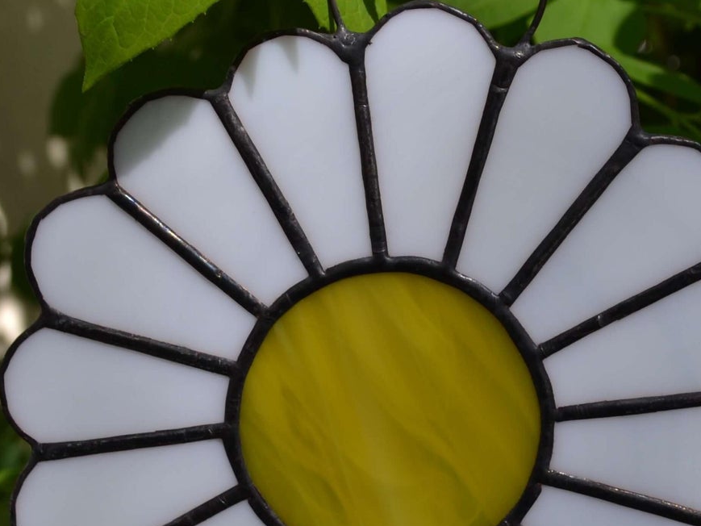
1. Kindly provide the distance between the white glass petal @ (424, 122) and the daisy suncatcher @ (398, 406). Measure in inches. Leave out the unit.
2.3
2. Quick one: depth of the white glass petal @ (424, 122)? Measure in inches. Leave out the unit.
13.9
3. What is the depth value of the round yellow glass disc @ (390, 419)? Measure in inches. Leave out the unit.
14.1
4. How far away from the viewer does the daisy suncatcher @ (398, 406) sit? Measure in inches. Leave out the unit.
14.1
5. Find the depth of the spot at pixel (356, 294). Measure in inches. Leave out the unit.
14.0
